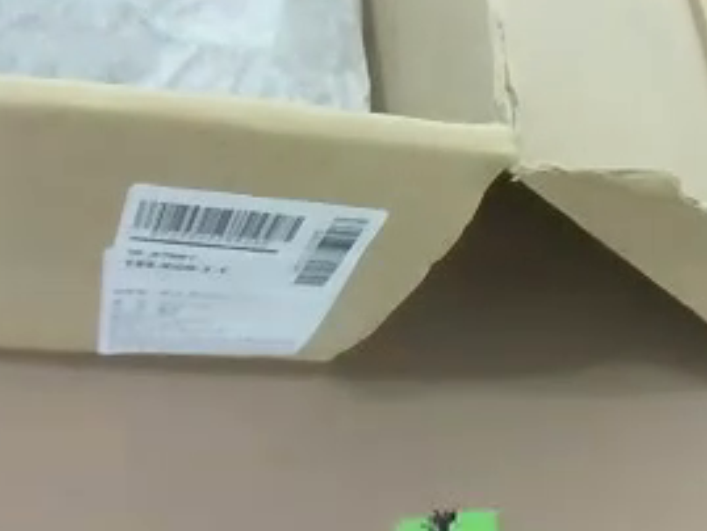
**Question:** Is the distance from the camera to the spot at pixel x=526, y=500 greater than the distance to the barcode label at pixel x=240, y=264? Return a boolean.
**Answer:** True

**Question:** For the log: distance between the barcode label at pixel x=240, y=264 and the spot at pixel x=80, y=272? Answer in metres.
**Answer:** Around 0.033 metres

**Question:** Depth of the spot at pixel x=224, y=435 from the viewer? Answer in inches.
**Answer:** Around 9.9 inches

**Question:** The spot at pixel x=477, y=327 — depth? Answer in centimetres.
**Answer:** Around 29.2 centimetres

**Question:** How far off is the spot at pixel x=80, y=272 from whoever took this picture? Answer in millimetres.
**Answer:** Around 190 millimetres

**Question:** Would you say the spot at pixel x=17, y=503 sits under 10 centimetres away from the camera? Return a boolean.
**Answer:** False

